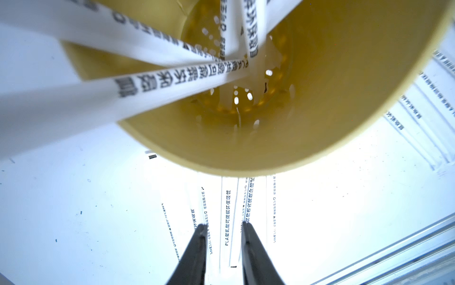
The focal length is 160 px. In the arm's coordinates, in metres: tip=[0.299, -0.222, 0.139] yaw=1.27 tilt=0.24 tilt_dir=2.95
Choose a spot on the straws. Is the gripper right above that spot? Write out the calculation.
Straws: pixel (177, 76)
Going straight down, the gripper lands at: (227, 156)
Error right in the picture: about -0.018 m
Error up in the picture: about 0.079 m
Picture right, in the arm's axes = (cos(yaw), sin(yaw)) = (cos(1.27), sin(1.27)) = (0.296, 0.955)
Picture up, in the arm's axes = (-sin(yaw), cos(yaw)) = (-0.955, 0.296)
Move = error right * picture right + error up * picture up = -0.018 * (0.296, 0.955) + 0.079 * (-0.955, 0.296) = (-0.081, 0.006) m
Goal = tip + move = (0.299, -0.222) + (-0.081, 0.006) = (0.218, -0.216) m
Length of the move = sqrt((-0.081)^2 + 0.006^2) = 0.081 m
Lined up (within 0.02 m)? 0.081 >= 0.02, so no
